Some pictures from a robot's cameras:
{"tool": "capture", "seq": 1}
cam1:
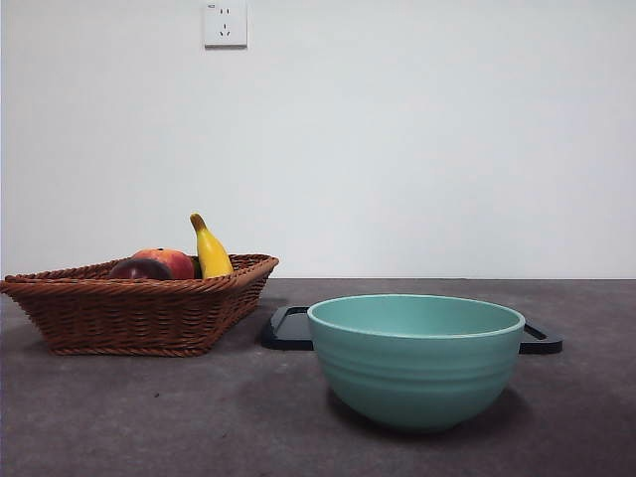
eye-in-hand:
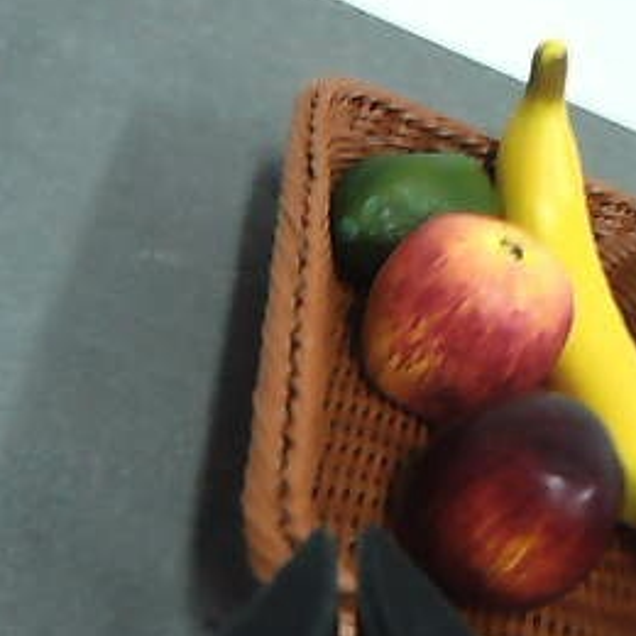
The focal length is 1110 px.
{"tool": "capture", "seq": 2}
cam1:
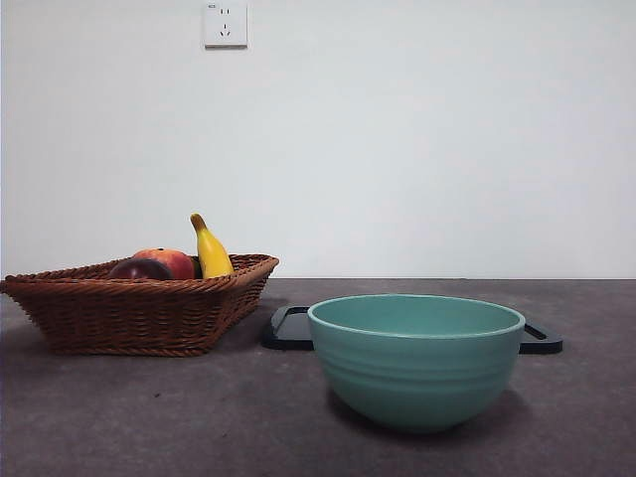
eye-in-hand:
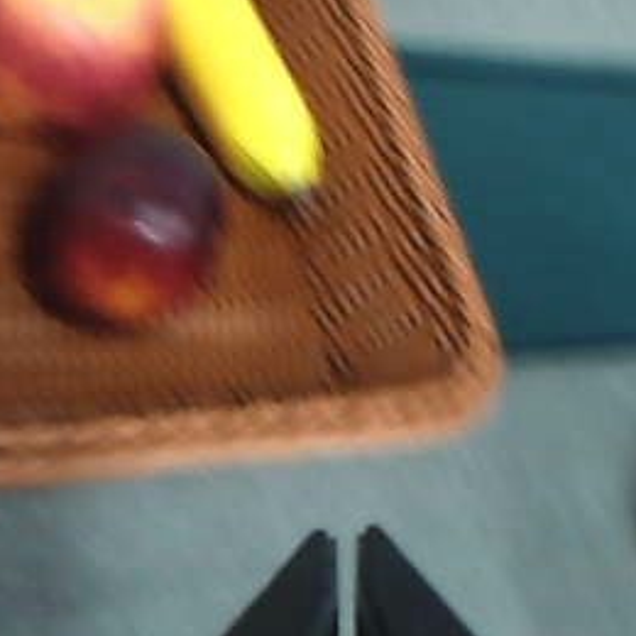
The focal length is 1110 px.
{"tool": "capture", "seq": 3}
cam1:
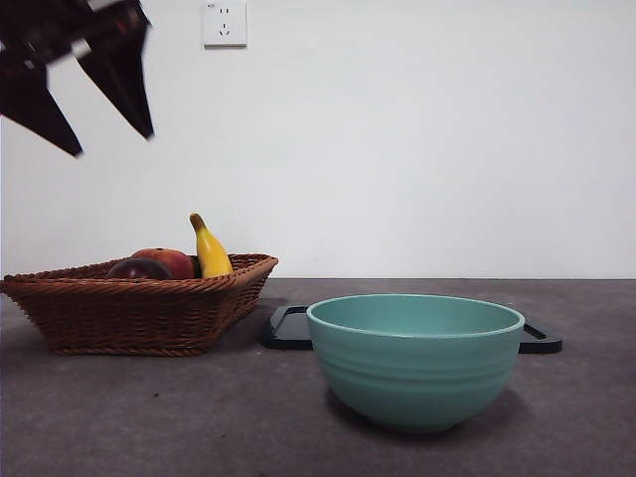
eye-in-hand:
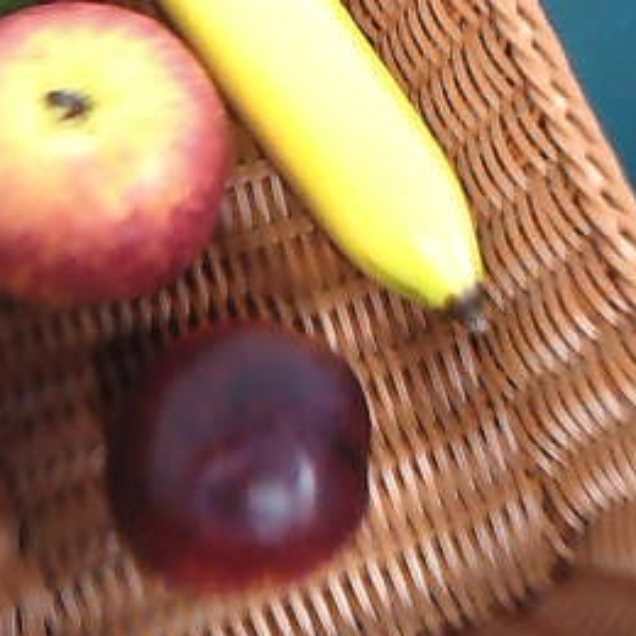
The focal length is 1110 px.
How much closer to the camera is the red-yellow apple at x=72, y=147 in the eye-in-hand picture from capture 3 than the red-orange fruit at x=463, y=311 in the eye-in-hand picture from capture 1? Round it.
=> 12 cm
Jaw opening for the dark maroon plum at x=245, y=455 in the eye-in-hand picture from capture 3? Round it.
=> 6 cm
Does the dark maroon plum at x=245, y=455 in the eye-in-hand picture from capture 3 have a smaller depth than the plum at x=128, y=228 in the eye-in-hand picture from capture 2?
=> yep
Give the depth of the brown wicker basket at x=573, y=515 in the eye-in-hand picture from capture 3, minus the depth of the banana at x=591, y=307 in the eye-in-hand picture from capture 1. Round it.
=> -14 cm
